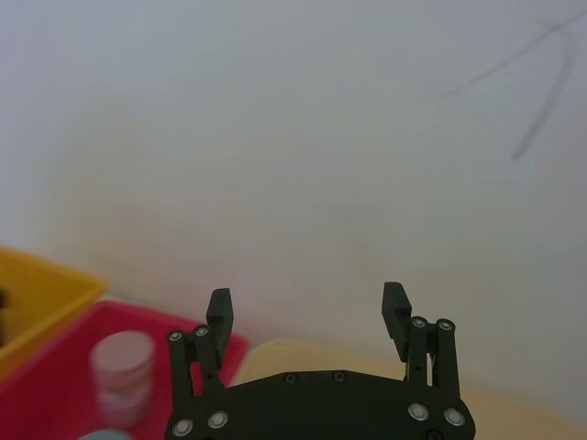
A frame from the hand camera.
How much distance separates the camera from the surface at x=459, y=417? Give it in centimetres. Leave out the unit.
10

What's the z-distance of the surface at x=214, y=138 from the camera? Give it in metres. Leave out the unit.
0.39

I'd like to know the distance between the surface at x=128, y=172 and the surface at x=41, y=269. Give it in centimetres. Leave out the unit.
15

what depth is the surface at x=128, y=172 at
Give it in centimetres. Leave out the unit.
44

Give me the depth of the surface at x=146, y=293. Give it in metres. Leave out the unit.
0.49

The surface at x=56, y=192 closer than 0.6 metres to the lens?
Yes.

